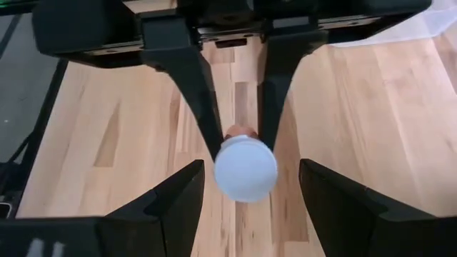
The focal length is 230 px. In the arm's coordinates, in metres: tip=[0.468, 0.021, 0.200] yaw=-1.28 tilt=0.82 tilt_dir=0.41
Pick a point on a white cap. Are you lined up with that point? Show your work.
White cap: pixel (245, 163)
Where the gripper would land if it went straight down: (255, 167)
Error right in the picture ≈ -0.004 m
Error up in the picture ≈ -0.002 m
Picture right, in the arm's axes = (cos(yaw), sin(yaw)) = (cos(-1.28), sin(-1.28)) = (0.287, -0.958)
Picture up, in the arm's axes = (-sin(yaw), cos(yaw)) = (0.958, 0.287)
Move = error right × picture right + error up × picture up = -0.004 × (0.287, -0.958) + (-0.002) × (0.958, 0.287) = (-0.003, 0.003) m
New position = tip + move = (0.468, 0.021) + (-0.003, 0.003) = (0.465, 0.024) m
Distance to move = √((-0.003)² + 0.003²) = 0.004 m
Lined up (within 0.02 m)? 0.004 < 0.02, so yes
